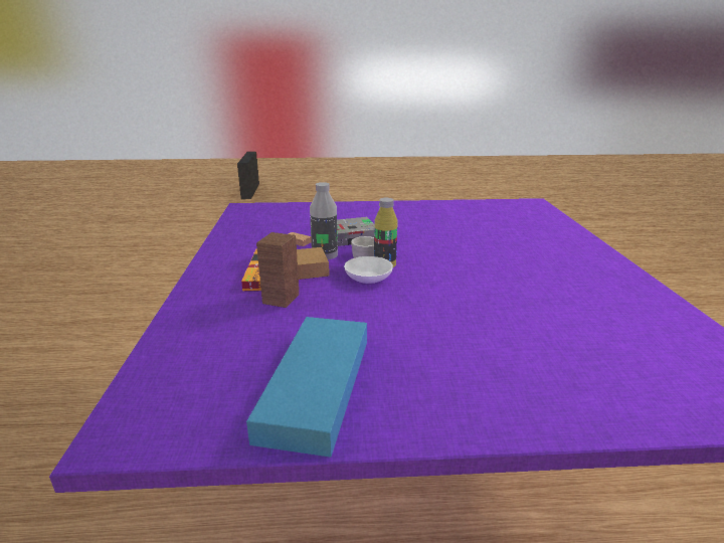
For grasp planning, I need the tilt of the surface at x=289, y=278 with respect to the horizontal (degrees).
90
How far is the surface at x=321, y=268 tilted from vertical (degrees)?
0
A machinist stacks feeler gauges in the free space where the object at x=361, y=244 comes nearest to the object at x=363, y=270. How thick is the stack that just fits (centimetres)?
4
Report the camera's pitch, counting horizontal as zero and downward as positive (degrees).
25
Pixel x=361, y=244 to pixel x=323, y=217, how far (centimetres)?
13
